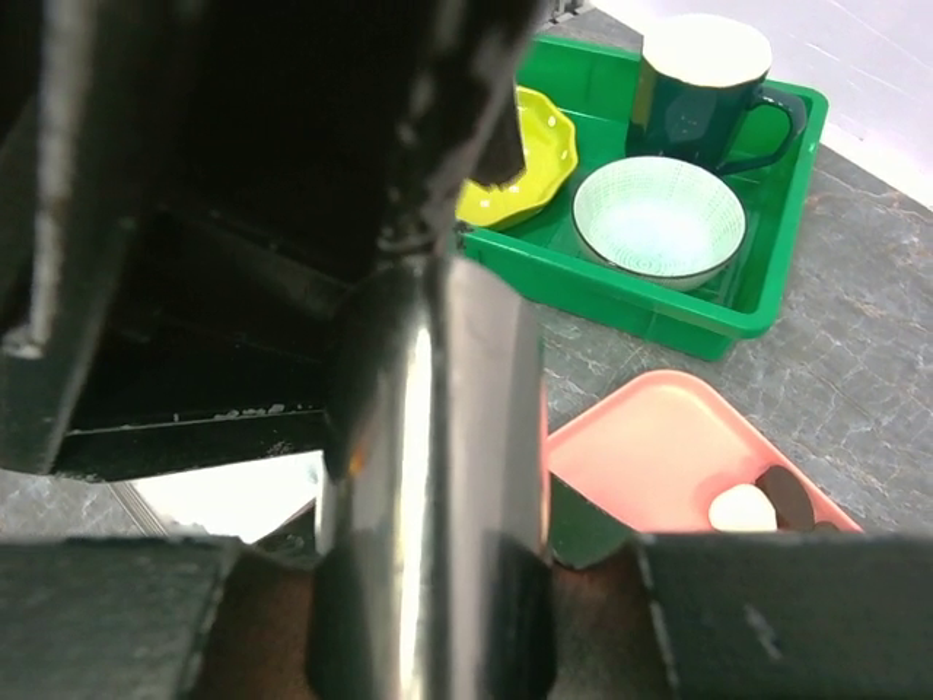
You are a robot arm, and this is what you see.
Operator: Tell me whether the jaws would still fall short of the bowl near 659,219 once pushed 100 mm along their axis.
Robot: Yes.
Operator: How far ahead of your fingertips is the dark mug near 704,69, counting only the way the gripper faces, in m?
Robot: 0.300
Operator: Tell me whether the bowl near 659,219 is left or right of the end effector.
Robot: right
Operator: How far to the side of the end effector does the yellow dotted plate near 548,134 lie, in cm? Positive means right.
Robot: 7.8
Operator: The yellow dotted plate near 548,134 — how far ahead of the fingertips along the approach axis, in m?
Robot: 0.380
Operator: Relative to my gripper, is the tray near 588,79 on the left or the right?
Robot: right
